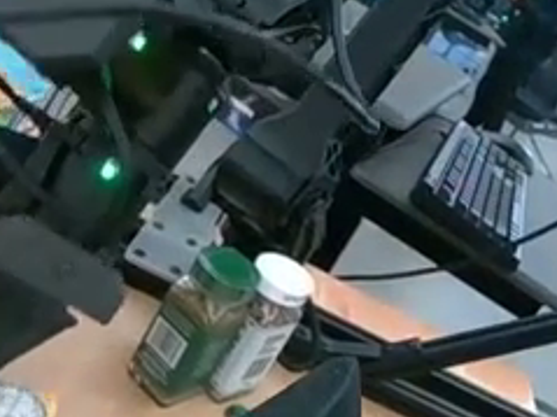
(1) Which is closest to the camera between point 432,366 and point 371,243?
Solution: point 432,366
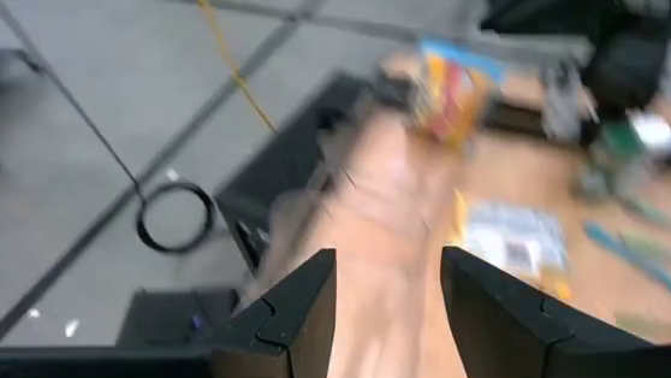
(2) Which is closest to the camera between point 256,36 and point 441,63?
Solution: point 441,63
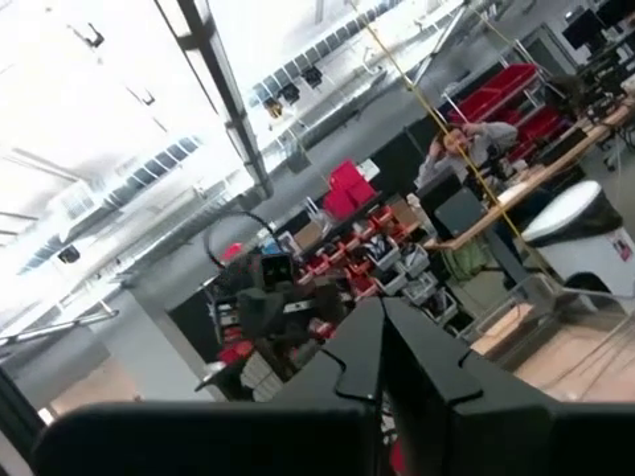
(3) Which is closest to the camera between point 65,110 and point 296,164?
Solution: point 65,110
